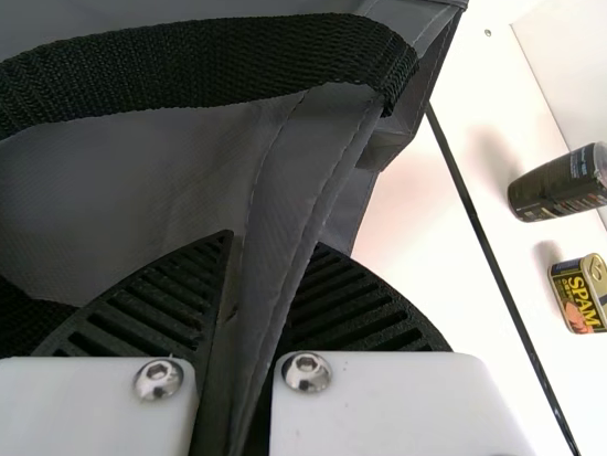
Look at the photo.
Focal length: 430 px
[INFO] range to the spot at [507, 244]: 0.572 metres
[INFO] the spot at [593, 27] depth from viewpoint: 0.655 metres
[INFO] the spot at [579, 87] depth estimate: 0.689 metres
